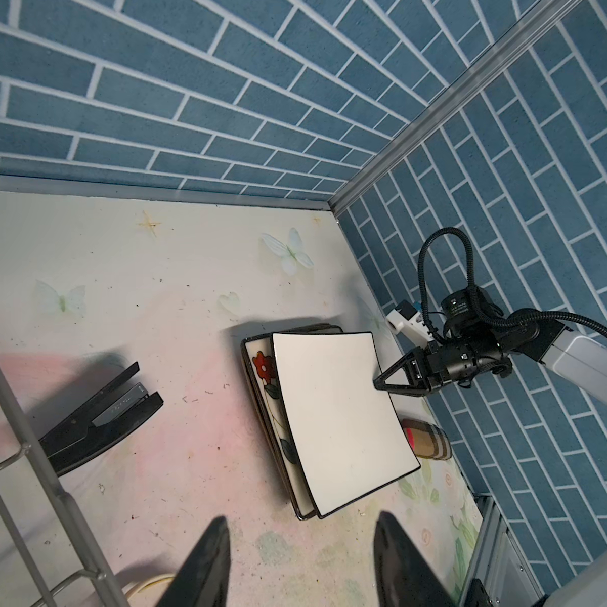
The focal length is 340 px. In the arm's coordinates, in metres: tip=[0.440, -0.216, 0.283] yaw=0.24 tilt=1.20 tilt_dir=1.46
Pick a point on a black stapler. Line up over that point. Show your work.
Black stapler: at (102, 420)
Going straight down, the gripper lands at: (75, 552)
Error right in the image ~ -0.014 m (measured in the arm's xy plane; from this camera angle, the point appears right of the landing spot)
Error up in the image ~ 0.088 m
Image right, in the arm's axes = (cos(yaw), sin(yaw)) = (cos(0.24), sin(0.24)) = (0.971, 0.238)
Image up, in the arm's axes = (-sin(yaw), cos(yaw)) = (-0.238, 0.971)
Move = error right * image right + error up * image up = -0.014 * (0.971, 0.238) + 0.088 * (-0.238, 0.971) = (-0.035, 0.082) m
New position = tip + move = (0.440, -0.216) + (-0.035, 0.082) = (0.405, -0.134) m
Distance to move = sqrt((-0.035)**2 + 0.082**2) = 0.089 m
Lined up already (within 0.02 m)? 0.089 >= 0.02, so no
